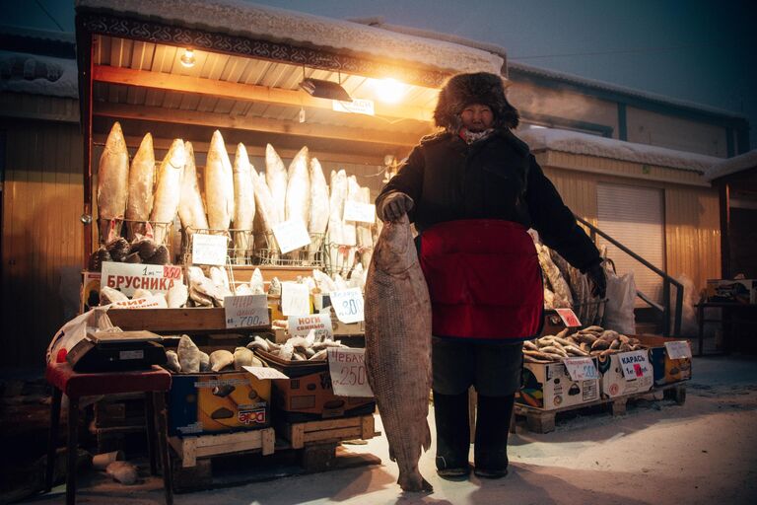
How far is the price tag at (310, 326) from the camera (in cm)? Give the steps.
Edges: (287, 326), (332, 326)
Actual size ≈ 38.0 cm
Size in pixels = 332 - 287 = 45 px
Focal length ≈ 550 px
Depth = focal length × actual size / size in pixels = 550 × 38.0 / 45 = 464.4 cm
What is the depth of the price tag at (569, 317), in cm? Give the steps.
Edges: (555, 308), (581, 326)
Actual size ≈ 30.9 cm
Size in pixels = √((581 - 555)² + (326 - 308)²) = 32 px
Depth = focal length × actual size / size in pixels = 550 × 30.9 / 32 = 531.1 cm
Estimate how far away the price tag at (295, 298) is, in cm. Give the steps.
Edges: (294, 281), (294, 316)
Actual size ≈ 31.5 cm
Size in pixels = 316 - 281 = 35 px
Depth = focal length × actual size / size in pixels = 550 × 31.5 / 35 = 495.0 cm
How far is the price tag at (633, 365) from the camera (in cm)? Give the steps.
Edges: (621, 368), (650, 364)
Actual size ≈ 26.9 cm
Size in pixels = √((650 - 621)² + (368 - 364)²) = 29 px
Depth = focal length × actual size / size in pixels = 550 × 26.9 / 29 = 510.2 cm
